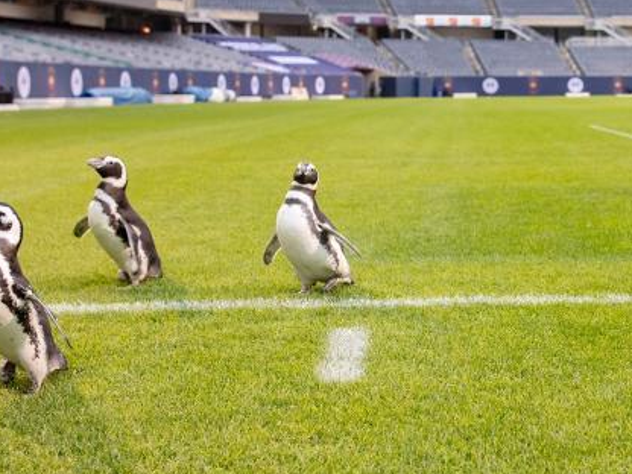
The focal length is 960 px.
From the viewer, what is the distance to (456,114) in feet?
85.2

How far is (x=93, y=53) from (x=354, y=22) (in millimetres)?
26814

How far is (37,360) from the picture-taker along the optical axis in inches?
118

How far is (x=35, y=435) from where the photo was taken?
2598mm

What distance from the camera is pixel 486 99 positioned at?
4897cm

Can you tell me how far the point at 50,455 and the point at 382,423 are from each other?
0.84 m

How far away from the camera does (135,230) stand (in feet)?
14.8

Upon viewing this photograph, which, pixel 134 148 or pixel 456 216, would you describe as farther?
pixel 134 148

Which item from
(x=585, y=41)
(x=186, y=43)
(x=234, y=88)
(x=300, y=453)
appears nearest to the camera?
(x=300, y=453)

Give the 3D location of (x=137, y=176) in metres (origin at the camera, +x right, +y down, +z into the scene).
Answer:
(-1.81, -0.61, 9.98)

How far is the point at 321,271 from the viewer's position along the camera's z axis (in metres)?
4.27

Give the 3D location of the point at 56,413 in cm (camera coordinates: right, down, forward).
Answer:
(-73, 50, 277)

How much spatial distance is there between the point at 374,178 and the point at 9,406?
6.89 metres

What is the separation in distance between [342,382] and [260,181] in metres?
6.45

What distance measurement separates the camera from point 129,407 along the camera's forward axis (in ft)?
9.17

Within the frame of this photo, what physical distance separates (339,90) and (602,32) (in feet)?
80.4

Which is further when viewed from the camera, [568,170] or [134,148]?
[134,148]

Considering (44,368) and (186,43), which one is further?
(186,43)

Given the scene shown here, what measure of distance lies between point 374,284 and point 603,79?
191 feet

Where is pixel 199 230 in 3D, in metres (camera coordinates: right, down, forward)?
(-0.76, -0.04, 6.37)

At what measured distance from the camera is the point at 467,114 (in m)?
25.9

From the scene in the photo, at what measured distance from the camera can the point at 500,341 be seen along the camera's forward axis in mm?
3421

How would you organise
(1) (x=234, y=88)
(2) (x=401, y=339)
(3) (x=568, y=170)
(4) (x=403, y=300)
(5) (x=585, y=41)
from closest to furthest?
(2) (x=401, y=339), (4) (x=403, y=300), (3) (x=568, y=170), (1) (x=234, y=88), (5) (x=585, y=41)
